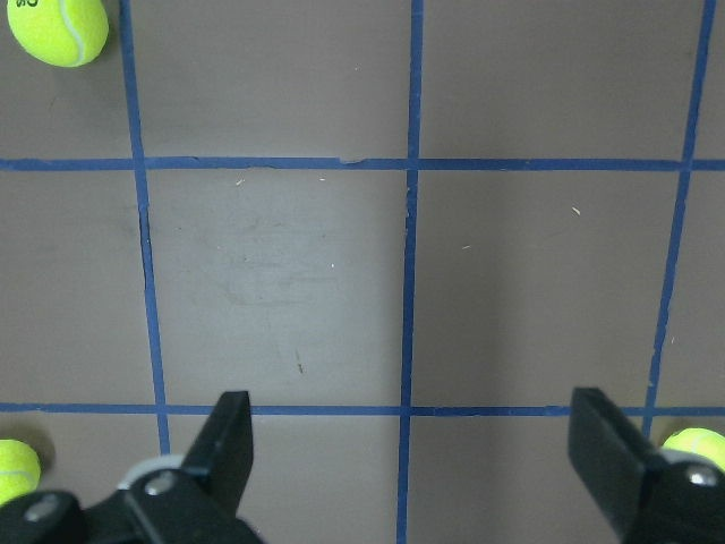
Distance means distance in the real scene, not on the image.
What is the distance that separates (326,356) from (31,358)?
28.3 cm

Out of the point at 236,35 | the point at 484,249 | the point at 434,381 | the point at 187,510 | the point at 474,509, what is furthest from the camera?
the point at 474,509

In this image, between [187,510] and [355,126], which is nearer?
[187,510]

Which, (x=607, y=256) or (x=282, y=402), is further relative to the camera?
(x=282, y=402)

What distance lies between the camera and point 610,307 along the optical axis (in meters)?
0.49

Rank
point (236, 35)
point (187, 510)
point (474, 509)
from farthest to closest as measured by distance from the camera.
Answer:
1. point (474, 509)
2. point (236, 35)
3. point (187, 510)

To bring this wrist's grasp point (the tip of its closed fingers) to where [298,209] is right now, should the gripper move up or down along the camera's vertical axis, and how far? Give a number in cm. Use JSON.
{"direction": "up", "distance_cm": 9.3}

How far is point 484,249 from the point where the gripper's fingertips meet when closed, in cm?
33.9

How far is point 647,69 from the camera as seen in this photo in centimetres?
44.4

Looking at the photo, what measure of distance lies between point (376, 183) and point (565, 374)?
25.8 centimetres

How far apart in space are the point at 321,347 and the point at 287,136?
0.20 m

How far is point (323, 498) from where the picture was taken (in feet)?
1.78

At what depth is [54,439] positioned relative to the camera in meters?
0.53

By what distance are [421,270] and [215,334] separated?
0.666ft

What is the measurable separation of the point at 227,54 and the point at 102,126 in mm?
125

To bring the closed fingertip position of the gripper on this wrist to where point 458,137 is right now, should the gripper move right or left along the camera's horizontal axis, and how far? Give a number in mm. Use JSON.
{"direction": "right", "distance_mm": 63}

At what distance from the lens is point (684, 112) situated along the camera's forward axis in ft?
1.48

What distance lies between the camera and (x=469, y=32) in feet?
1.43

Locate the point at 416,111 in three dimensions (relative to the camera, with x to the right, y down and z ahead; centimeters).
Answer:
(3.8, -13.5, 45.2)

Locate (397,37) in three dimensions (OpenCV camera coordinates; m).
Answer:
(0.021, -0.192, 0.438)

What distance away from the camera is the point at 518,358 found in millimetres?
507

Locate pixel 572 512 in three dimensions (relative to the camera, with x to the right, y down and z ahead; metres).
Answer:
(0.208, 0.252, 0.548)

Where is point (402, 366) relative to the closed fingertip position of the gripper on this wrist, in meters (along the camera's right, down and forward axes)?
(0.018, 0.054, 0.349)

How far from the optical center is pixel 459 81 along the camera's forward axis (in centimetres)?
44.6

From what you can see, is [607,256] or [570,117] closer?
[570,117]

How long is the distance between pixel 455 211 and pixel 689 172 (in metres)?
0.21

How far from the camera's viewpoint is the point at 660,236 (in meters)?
0.48
